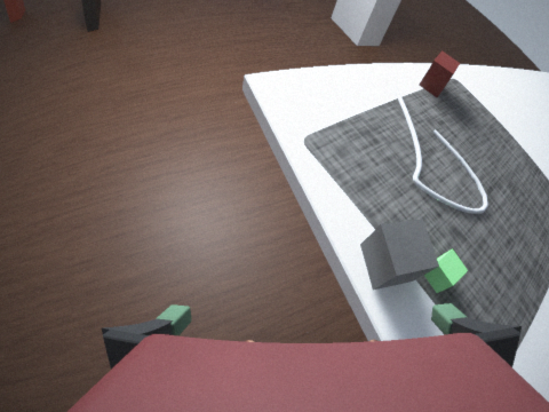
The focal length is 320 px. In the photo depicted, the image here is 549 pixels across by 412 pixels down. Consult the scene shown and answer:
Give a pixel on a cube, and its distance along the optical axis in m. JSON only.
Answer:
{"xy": [398, 253], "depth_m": 0.248}

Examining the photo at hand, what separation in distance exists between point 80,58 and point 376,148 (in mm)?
2050

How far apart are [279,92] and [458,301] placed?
324mm

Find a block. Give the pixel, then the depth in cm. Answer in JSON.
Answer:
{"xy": [446, 271], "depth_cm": 26.7}

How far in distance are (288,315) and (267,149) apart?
0.760 m

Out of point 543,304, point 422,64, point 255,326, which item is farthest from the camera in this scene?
point 255,326

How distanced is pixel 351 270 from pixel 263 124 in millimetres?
202

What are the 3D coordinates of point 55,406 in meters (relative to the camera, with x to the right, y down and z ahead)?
(-0.819, 0.712, 0.805)

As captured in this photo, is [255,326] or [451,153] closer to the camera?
[451,153]

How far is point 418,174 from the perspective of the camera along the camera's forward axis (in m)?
0.348

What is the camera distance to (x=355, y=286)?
0.279 meters

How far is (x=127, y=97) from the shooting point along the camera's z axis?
151.3cm

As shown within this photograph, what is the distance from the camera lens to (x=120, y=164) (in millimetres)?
1319

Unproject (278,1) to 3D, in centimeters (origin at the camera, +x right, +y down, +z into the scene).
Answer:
(-0.8, -168.8, 226.6)

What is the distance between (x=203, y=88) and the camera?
161.6 centimetres

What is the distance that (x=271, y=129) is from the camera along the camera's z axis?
1.173 feet

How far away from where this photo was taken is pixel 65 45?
167.9 cm

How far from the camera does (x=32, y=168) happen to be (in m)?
1.230
